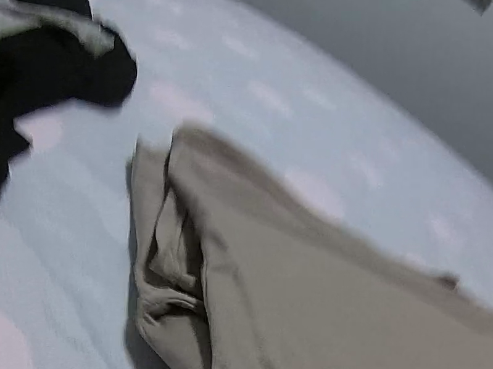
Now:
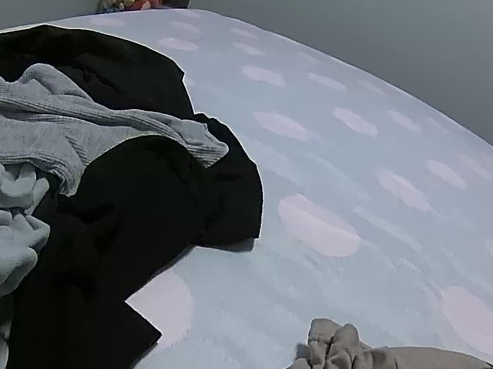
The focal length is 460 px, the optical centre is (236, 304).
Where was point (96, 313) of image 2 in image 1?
out of view
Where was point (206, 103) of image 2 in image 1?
[104, 13]
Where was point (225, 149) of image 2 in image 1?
[111, 44]
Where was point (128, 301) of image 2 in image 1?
[15, 119]
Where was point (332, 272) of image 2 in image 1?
hidden
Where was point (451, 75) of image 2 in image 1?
[359, 35]
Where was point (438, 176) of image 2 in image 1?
[311, 98]
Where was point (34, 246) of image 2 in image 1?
out of view
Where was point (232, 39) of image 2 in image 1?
out of view
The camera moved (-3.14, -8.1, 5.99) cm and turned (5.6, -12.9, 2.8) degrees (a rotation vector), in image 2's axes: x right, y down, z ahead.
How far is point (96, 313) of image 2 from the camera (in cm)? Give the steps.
In image 1: out of view, so can't triangulate
Depth by eye ≈ 20.5 cm
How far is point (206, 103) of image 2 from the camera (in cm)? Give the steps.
In image 1: (104, 13)
Lens distortion: too large to triangulate
Depth by eye ≈ 45.9 cm
